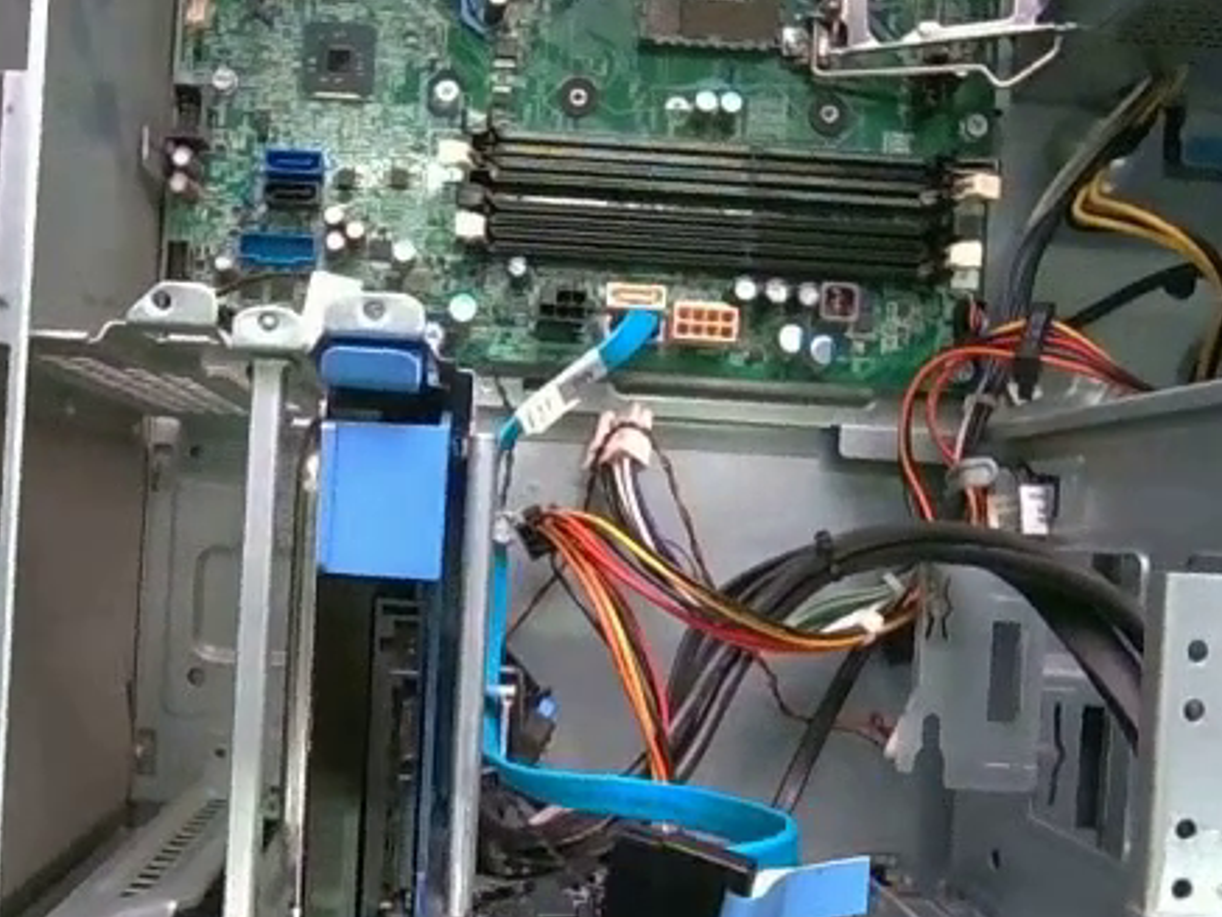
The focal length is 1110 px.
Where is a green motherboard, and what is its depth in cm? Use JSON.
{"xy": [493, 82], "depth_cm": 33.6}
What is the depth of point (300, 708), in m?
0.199
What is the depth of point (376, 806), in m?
0.197
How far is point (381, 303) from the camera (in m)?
0.191
